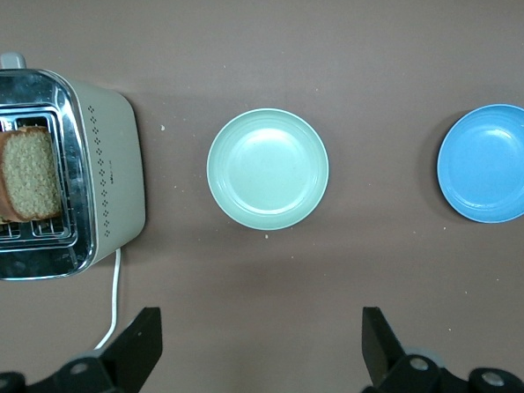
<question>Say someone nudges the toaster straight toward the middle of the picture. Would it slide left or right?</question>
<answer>right</answer>
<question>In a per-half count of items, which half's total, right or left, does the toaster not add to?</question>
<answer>right</answer>
